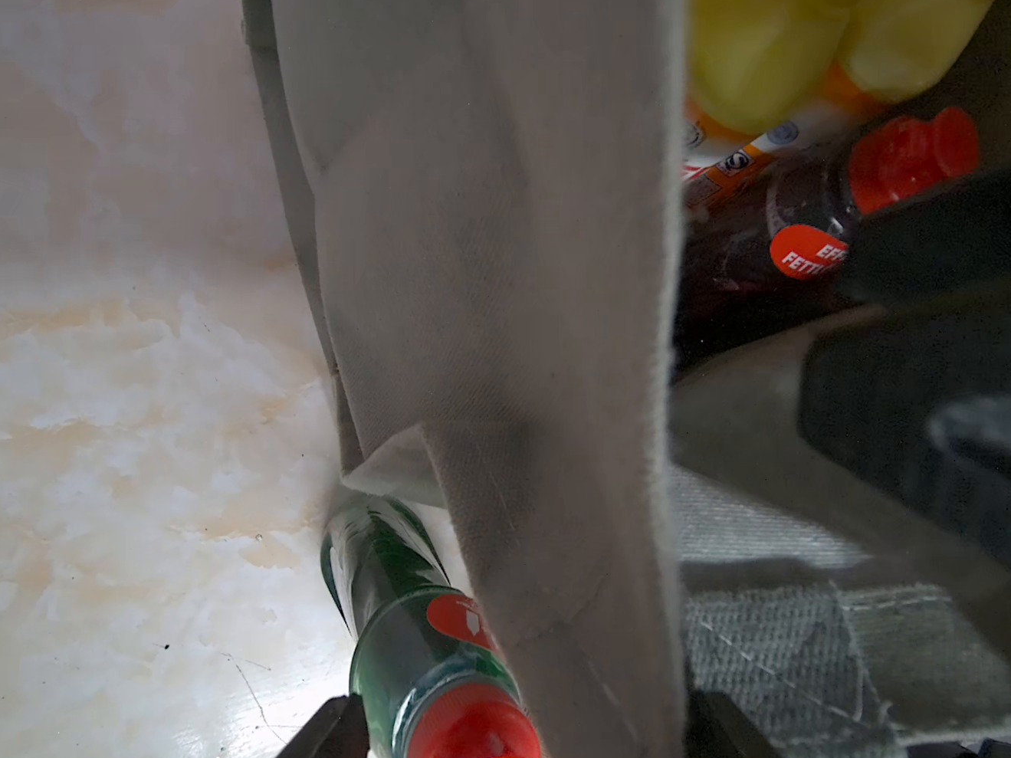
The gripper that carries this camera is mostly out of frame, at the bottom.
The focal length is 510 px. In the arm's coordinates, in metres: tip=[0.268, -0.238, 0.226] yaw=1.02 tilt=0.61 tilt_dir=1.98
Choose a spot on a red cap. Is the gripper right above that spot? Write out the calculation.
Red cap: at (909, 154)
Spot straight below the gripper: (458, 645)
Offset right in the image ≈ 0.142 m
Offset up in the image ≈ 0.137 m
Image right, in the arm's axes = (cos(yaw), sin(yaw)) = (cos(1.02), sin(1.02)) = (0.523, 0.852)
Image up, in the arm's axes = (-sin(yaw), cos(yaw)) = (-0.852, 0.523)
Move = offset right × image right + offset up × image up = 0.142 × (0.523, 0.852) + 0.137 × (-0.852, 0.523) = (-0.042, 0.193) m
Goal = tip + move = (0.268, -0.238) + (-0.042, 0.193) = (0.226, -0.045) m
Distance to move = √((-0.042)² + 0.193²) = 0.198 m
Lined up (within 0.02 m)? 0.198 ≥ 0.02, so no
